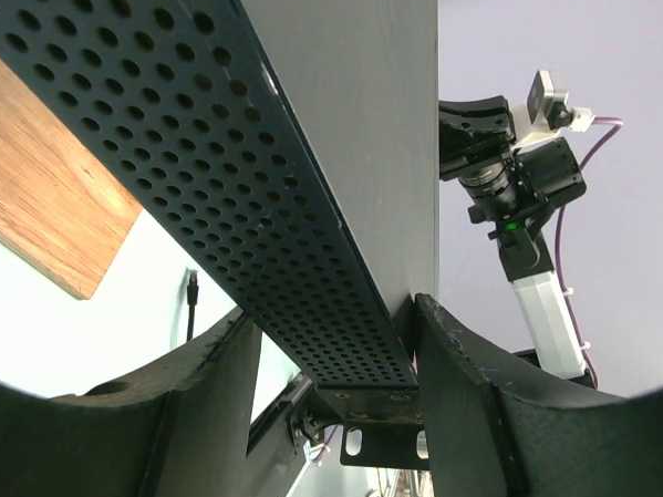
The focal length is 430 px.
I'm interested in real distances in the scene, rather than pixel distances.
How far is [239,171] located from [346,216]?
23mm

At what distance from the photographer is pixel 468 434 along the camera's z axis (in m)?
0.08

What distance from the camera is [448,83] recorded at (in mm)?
899

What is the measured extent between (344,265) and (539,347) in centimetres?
55.3

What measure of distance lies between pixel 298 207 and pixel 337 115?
2.1 cm

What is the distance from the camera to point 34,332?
326 millimetres

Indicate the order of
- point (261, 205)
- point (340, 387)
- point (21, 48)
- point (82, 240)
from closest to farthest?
point (21, 48) < point (261, 205) < point (340, 387) < point (82, 240)

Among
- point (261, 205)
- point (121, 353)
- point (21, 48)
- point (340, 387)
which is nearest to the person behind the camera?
point (21, 48)

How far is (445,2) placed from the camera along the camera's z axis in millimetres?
872

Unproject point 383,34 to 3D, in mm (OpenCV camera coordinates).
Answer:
(17, -68, 137)

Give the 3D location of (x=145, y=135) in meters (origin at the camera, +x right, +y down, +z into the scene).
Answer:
(-0.032, -0.019, 0.074)

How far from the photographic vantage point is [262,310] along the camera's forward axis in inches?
4.72

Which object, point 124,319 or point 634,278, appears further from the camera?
point 634,278

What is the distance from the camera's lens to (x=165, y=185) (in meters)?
0.08

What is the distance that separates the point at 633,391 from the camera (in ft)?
2.80

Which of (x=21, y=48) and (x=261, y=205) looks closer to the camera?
(x=21, y=48)

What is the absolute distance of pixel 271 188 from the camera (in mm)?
81

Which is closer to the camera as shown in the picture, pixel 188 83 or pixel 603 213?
pixel 188 83

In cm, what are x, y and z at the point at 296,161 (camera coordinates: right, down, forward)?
(-0.6, -1.5, 7.5)

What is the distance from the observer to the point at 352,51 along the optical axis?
103 millimetres

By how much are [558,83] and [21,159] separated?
47.1 centimetres

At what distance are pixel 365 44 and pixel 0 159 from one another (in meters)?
0.31

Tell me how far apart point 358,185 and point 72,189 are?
1.124 ft
